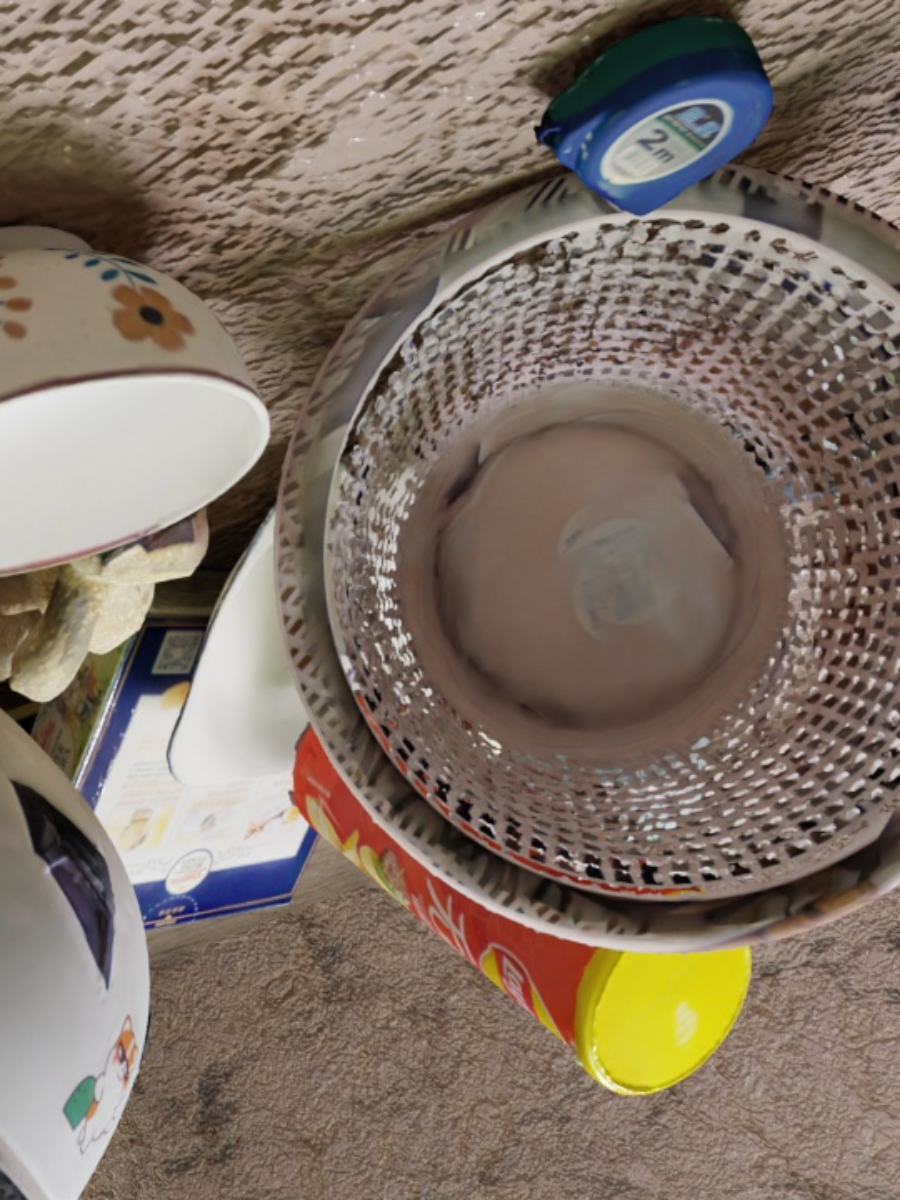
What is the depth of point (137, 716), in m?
0.70
